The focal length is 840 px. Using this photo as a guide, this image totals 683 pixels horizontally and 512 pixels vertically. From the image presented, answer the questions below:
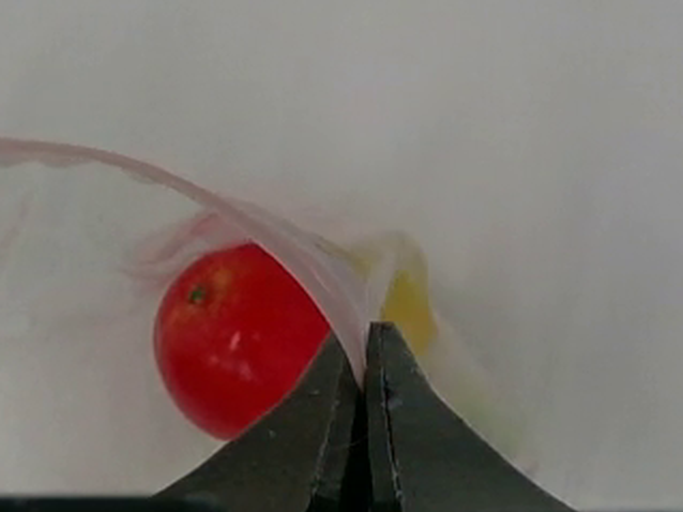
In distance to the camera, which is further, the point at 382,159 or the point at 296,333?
the point at 382,159

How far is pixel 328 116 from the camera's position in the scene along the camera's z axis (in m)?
0.465

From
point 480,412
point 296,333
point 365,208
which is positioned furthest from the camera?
point 365,208

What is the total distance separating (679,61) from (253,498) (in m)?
0.458

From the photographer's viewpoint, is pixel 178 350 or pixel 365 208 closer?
pixel 178 350

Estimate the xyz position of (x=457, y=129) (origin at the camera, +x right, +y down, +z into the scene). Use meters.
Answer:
(0.064, -0.070, 0.459)

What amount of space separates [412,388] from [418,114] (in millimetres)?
366

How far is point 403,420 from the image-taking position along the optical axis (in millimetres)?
99

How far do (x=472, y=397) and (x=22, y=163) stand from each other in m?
0.273

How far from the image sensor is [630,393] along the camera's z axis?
41.8cm

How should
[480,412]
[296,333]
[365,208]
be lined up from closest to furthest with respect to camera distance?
[296,333] < [480,412] < [365,208]

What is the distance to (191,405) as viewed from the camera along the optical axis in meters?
0.325

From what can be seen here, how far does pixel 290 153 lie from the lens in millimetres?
460

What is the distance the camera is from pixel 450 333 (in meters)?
0.430

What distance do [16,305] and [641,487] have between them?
0.331 metres

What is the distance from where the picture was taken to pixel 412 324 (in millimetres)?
413

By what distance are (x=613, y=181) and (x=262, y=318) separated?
0.754ft

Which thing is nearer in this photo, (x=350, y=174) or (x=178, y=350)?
(x=178, y=350)

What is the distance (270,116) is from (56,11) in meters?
0.144

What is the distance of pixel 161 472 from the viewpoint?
0.420 m

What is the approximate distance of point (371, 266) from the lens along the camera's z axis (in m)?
0.435

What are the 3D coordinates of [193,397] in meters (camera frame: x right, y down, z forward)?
(-0.055, 0.053, 0.322)

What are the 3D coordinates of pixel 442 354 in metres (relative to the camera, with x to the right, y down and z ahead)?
(0.051, 0.050, 0.427)
